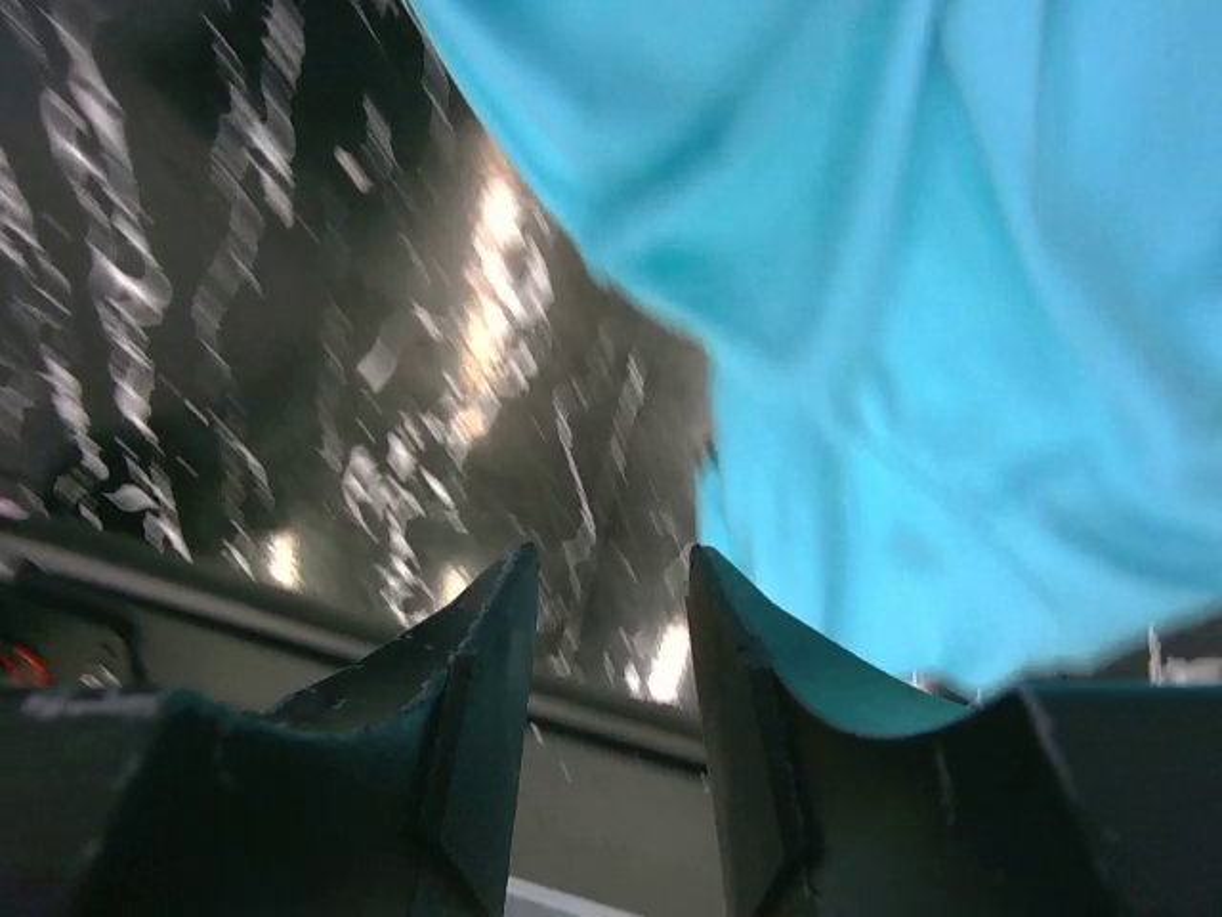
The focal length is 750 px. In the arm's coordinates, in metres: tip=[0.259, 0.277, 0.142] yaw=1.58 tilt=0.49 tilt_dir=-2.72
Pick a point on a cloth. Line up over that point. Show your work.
Cloth: pixel (927, 220)
Going straight down, the gripper lands at: (690, 369)
Offset right in the image ~ 0.071 m
Offset up in the image ~ 0.052 m
Image right, in the arm's axes = (cos(yaw), sin(yaw)) = (cos(1.58), sin(1.58)) = (-0.009, 1.000)
Image up, in the arm's axes = (-sin(yaw), cos(yaw)) = (-1.000, -0.009)
Move = offset right * image right + offset up * image up = 0.071 * (-0.009, 1.000) + 0.052 * (-1.000, -0.009) = (-0.053, 0.071) m
Goal = tip + move = (0.259, 0.277) + (-0.053, 0.071) = (0.206, 0.348) m
Distance to move = sqrt((-0.053)**2 + 0.071**2) = 0.089 m
Already lined up (within 0.02 m)? 0.089 >= 0.02, so no
